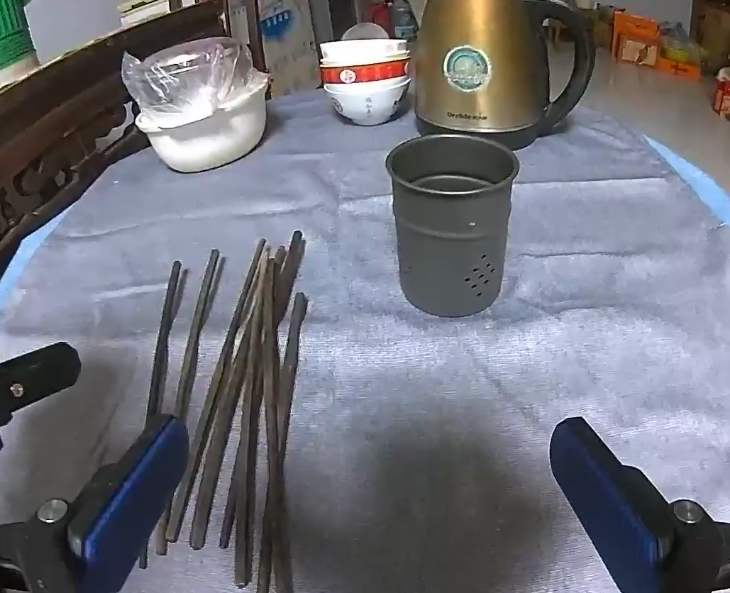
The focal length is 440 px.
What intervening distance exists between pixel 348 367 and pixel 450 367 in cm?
6.4

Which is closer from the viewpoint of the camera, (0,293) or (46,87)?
(0,293)

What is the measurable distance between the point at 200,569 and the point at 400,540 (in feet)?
0.354

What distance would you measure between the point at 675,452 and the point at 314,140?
0.506 m

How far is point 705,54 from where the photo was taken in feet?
8.696

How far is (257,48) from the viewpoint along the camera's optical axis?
136.8 centimetres

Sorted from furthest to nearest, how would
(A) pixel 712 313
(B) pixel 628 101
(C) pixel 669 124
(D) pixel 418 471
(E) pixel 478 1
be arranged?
(B) pixel 628 101 → (C) pixel 669 124 → (E) pixel 478 1 → (A) pixel 712 313 → (D) pixel 418 471

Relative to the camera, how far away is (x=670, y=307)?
10.80 inches

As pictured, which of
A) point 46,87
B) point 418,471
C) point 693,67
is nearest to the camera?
point 418,471

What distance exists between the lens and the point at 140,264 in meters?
0.381

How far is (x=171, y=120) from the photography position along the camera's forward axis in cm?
44.1

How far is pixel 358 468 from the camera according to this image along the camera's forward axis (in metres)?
0.226

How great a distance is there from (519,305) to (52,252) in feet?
1.636

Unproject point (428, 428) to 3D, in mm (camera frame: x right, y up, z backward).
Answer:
(36, -75, -239)

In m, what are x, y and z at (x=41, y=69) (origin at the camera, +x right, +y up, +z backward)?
(-0.448, 0.311, -0.417)

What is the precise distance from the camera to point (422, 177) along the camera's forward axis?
0.942 ft

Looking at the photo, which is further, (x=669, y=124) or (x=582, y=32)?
(x=669, y=124)

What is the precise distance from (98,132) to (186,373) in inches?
20.23

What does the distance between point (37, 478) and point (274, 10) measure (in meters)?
2.155

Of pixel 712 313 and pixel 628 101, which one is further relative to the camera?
pixel 628 101

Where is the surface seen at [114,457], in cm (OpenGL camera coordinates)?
(-16.4, -10.6, -23.8)

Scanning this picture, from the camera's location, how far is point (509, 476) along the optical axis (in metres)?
0.211

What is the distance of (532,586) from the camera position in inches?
6.54
